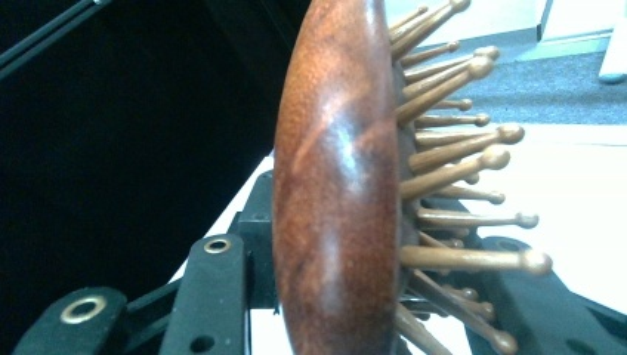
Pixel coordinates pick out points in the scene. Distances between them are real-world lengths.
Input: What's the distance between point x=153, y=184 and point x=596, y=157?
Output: 47.4 in.
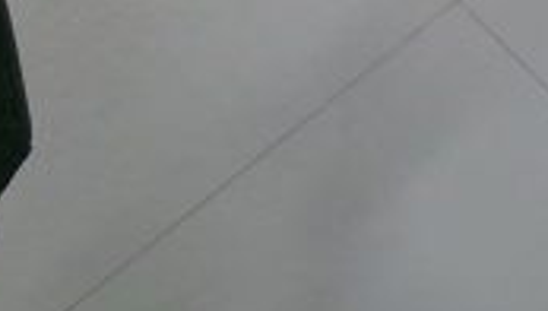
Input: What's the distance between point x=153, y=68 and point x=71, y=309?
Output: 2.6 in.
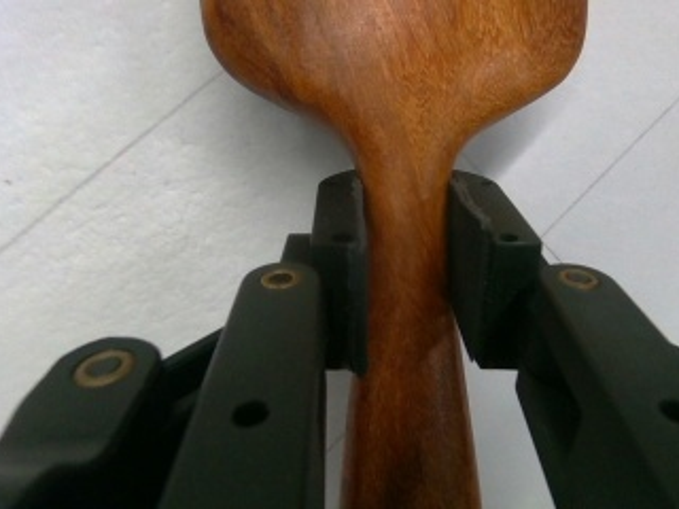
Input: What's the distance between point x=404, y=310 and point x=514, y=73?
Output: 2.0 in.
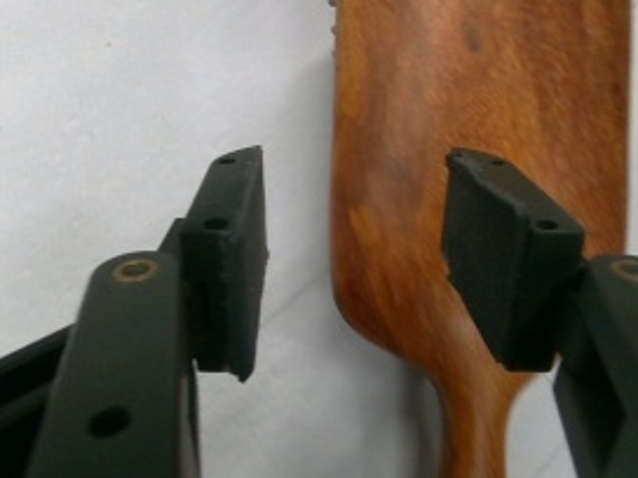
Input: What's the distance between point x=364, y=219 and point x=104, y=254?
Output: 3.5 in.
